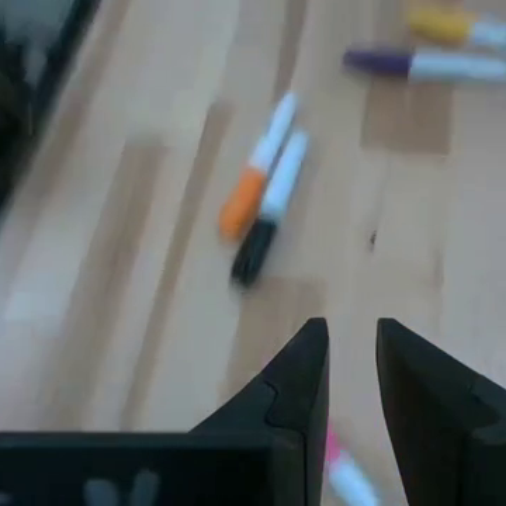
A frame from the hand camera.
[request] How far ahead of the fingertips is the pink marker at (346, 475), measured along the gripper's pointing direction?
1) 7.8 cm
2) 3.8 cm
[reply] 2)
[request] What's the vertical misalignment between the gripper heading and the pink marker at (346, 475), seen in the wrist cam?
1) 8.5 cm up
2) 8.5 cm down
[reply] 2)
